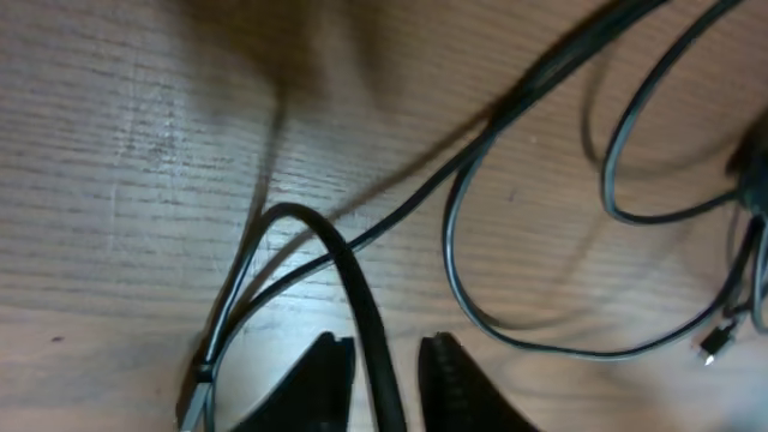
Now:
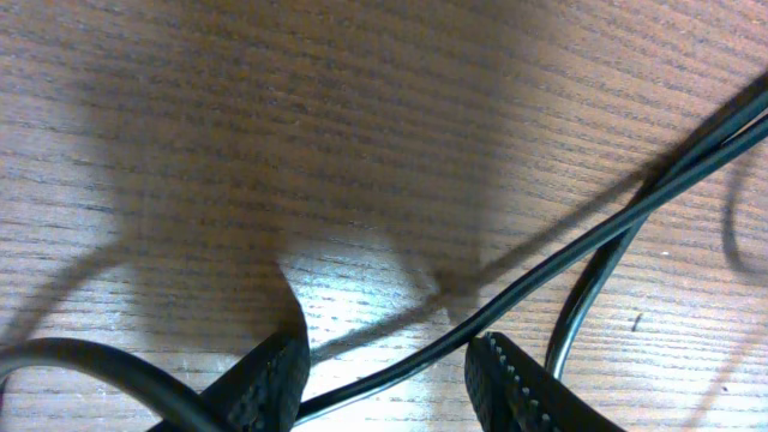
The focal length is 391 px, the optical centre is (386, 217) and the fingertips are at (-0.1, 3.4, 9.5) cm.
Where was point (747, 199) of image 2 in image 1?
[598, 102]
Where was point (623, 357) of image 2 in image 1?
[504, 222]
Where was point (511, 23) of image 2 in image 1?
out of view
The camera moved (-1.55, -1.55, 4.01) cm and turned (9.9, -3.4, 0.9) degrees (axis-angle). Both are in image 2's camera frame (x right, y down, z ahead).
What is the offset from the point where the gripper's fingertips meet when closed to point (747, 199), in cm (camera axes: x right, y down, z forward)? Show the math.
Match in image 1: (598, 102)
Lens distortion: small
Without the rotation = (598, 102) rotated by (-9.9, 3.4, -0.9) degrees = (619, 166)
Shift in x = 619 - 747 = -128 px
Pixels from centre = 619 - 386 = 233 px
Depth = (focal length × move right - pixels from centre × move ahead) / shift = (391 × (-1.55) - 233 × 4.01) / (-128) = (-606.05 - 934.33) / (-128) = -1540.38 / (-128) = 12.0 cm
Right of the camera = (x - centre x) × depth / focal length = (747 - 386) × 12.0 / 391 = 11.1 cm
Down from the camera = (y - centre y) × depth / focal length = (199 - 217) × 12.0 / 391 = -0.6 cm
Offset = (right, down, depth) - fingertips = (11.1, -0.6, 12.0) - (-0.1, 3.4, 9.5) = (11.2, -4.0, 2.5) cm
Between the fingers? no
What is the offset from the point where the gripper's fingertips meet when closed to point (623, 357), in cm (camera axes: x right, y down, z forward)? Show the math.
Match in image 1: (504, 222)
Lens distortion: small
Without the rotation = (504, 222) rotated by (-9.9, 3.4, -0.9) degrees = (533, 289)
Shift in x = 533 - 623 = -90 px
Pixels from centre = 533 - 386 = 147 px
Depth = (focal length × move right - pixels from centre × move ahead) / shift = (391 × (-1.55) - 147 × 4.01) / (-90) = (-606.05 - 589.47) / (-90) = -1195.52 / (-90) = 13.3 cm
Right of the camera = (x - centre x) × depth / focal length = (623 - 386) × 13.3 / 391 = 8.1 cm
Down from the camera = (y - centre y) × depth / focal length = (357 - 217) × 13.3 / 391 = 4.8 cm
Offset = (right, down, depth) - fingertips = (8.1, 4.8, 13.3) - (-0.1, 3.4, 9.5) = (8.2, 1.4, 3.8) cm
Between the fingers? no
